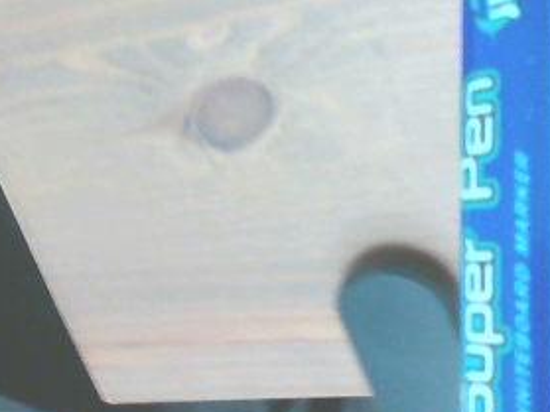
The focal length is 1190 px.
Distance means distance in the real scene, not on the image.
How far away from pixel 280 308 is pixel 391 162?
0.071m

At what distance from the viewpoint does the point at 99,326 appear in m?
0.427

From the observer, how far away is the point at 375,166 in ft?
1.175

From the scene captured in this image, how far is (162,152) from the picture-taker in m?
0.380

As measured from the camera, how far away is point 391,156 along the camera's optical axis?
1.164ft

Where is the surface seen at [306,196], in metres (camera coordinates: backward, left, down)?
(-0.371, -0.010, -0.003)

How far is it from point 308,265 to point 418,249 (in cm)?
3.8

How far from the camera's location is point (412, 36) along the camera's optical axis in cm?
33.3

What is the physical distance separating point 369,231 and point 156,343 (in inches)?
3.85

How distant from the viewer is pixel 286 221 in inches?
14.91

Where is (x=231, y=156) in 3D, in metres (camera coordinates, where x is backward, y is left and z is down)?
(-0.373, 0.014, -0.015)

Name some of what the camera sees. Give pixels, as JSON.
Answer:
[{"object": "marker", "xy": [537, 225]}]

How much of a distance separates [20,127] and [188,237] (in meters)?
0.066

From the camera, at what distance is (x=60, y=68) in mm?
374

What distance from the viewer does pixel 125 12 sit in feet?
1.172
